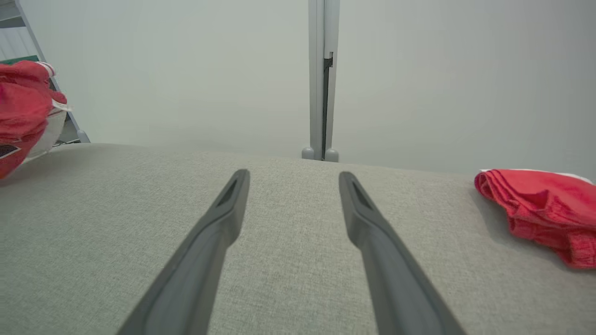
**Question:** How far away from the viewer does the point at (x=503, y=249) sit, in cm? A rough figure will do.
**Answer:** About 21 centimetres.

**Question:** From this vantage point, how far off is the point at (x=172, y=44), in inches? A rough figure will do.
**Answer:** Around 24 inches.

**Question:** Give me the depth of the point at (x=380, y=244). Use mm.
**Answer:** It's about 71 millimetres away.

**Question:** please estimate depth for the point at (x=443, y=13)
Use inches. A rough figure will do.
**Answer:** Roughly 17 inches.

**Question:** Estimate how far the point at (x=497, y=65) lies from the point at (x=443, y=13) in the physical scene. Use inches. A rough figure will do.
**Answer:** ~6 inches

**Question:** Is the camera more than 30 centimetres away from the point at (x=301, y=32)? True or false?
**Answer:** true

